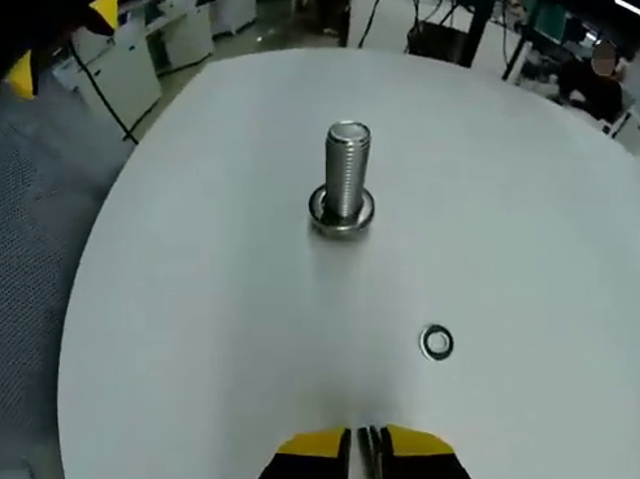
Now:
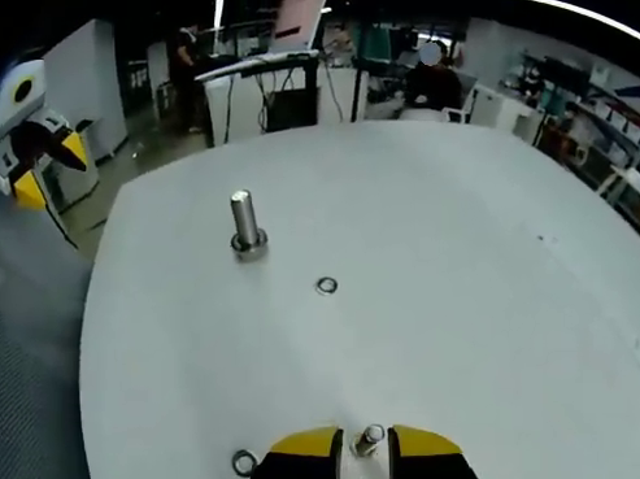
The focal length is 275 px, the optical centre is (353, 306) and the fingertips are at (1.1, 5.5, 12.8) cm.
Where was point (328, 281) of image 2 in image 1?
[441, 334]
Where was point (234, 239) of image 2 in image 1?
[317, 197]
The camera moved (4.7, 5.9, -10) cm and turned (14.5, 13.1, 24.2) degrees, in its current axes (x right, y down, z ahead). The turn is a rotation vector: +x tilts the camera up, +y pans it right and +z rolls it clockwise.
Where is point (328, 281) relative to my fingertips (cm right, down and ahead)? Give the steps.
In image 1: (441, 334)
Lens distortion: small
With the camera's turn undone = (441, 334) rotated by (-14.5, -13.1, -24.2) degrees = (397, 376)
Shift in y = 376 - 281 = 95 px
Pixels from centre = 376 - 306 = 70 px
Depth = (focal length × move down - pixels from centre × move ahead) / shift = (275 × 5.9 - 70 × (-10)) / 95 = (1622.5 - (-700)) / 95 = 2322.5 / 95 = 24.4 cm
Right of the camera = (x - centre x) × depth / focal length = (328 - 353) × 24.4 / 275 = -2.2 cm
Down from the camera = (y - centre y) × depth / focal length = (281 - 306) × 24.4 / 275 = -2.2 cm
Offset = (right, down, depth) - fingertips = (-2.2, -2.2, 24.4) - (1.1, 5.5, 12.8) = (-3.3, -7.7, 11.6) cm
Is that point where the fingertips would close? no
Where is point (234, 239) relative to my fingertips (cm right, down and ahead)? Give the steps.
In image 1: (317, 197)
Lens distortion: small
With the camera's turn undone = (317, 197) rotated by (-14.5, -13.1, -24.2) degrees = (227, 302)
Shift in y = 302 - 239 = 63 px
Pixels from centre = 302 - 306 = -4 px
Depth = (focal length × move down - pixels from centre × move ahead) / shift = (275 × 5.9 - (-4) × (-10)) / 63 = (1622.5 - 40) / 63 = 1582.5 / 63 = 25.1 cm
Right of the camera ≈ -11.9 cm
Down from the camera ≈ -6.7 cm
Offset = (right, down, depth) - fingertips = (-11.9, -6.7, 25.1) - (1.1, 5.5, 12.8) = (-13.0, -12.2, 12.3) cm
Is that point where the fingertips would close? no
